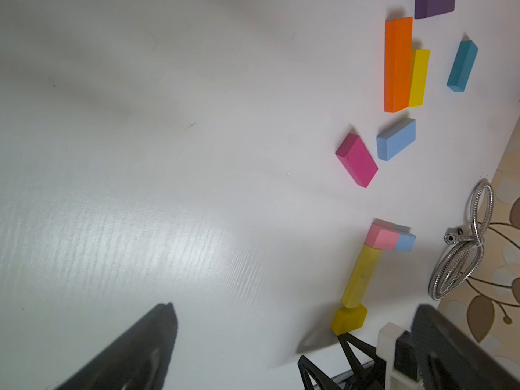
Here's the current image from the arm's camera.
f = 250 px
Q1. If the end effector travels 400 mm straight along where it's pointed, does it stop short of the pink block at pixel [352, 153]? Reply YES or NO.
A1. NO.

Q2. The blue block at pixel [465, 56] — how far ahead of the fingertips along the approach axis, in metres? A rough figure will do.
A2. 0.32 m.

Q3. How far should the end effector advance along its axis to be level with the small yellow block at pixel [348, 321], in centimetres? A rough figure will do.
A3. 17 cm.

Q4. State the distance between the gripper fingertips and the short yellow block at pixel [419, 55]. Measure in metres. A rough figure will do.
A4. 0.30 m.

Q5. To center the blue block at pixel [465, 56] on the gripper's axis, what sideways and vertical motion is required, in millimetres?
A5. Right by 241 mm, up by 74 mm.

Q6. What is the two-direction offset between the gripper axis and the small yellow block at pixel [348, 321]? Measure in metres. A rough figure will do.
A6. Right by 0.08 m, down by 0.25 m.

